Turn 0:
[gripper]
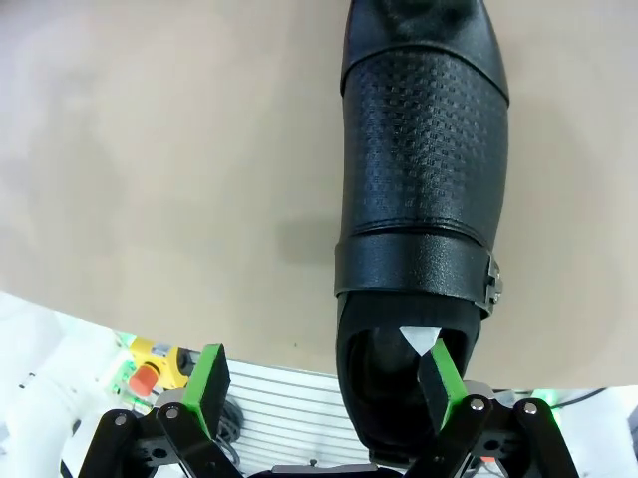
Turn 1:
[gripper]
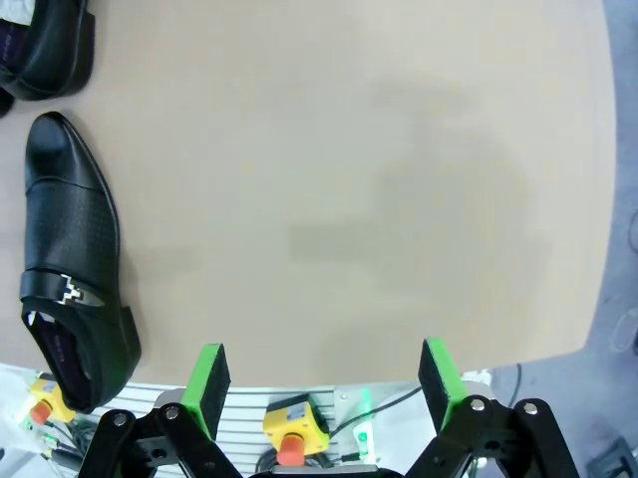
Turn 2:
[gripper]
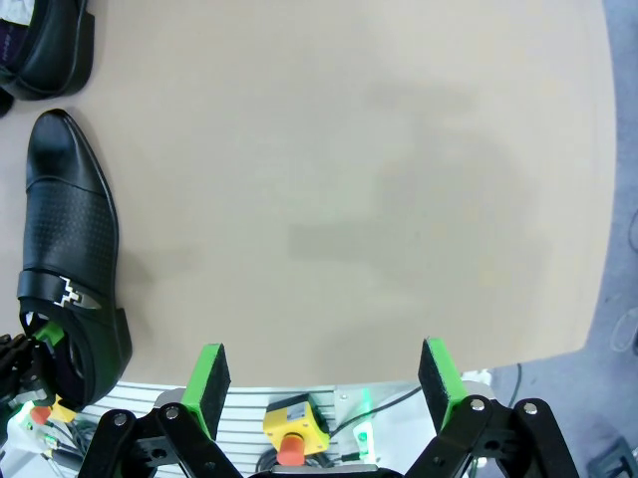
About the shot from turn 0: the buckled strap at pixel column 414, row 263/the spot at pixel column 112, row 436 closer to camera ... the spot at pixel column 112, row 436
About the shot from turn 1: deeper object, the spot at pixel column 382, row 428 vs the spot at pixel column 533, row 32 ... the spot at pixel column 382, row 428
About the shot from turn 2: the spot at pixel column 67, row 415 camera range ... 52.0 cm
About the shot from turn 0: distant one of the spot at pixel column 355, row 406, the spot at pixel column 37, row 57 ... the spot at pixel column 37, row 57
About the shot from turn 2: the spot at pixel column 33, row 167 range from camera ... 24.6 cm
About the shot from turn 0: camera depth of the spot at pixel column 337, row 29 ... 17.2 cm
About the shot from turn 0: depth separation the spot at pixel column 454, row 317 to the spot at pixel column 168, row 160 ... 10.0 cm
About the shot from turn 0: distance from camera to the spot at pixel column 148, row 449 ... 8.8 cm
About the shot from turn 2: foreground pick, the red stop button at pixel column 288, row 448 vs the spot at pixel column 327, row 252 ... the spot at pixel column 327, row 252
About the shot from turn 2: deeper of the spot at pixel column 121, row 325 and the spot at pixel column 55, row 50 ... the spot at pixel column 121, row 325
